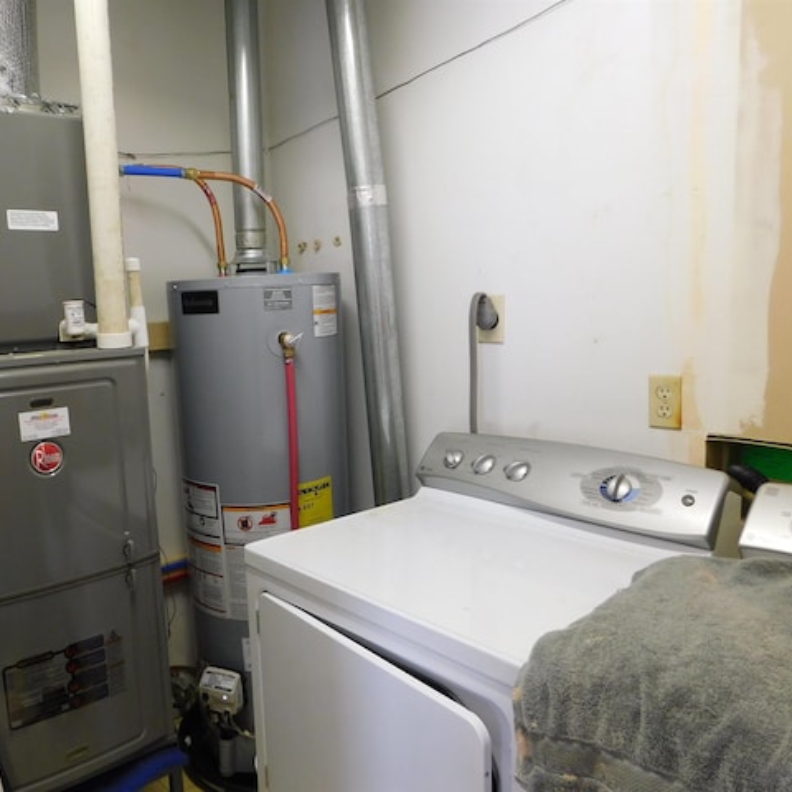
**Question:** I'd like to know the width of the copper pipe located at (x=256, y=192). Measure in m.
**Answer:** 0.02 m

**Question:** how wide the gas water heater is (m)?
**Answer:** 0.42 m

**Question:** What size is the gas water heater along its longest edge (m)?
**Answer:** 1.27 m

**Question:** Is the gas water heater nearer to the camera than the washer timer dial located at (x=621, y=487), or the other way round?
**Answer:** the washer timer dial

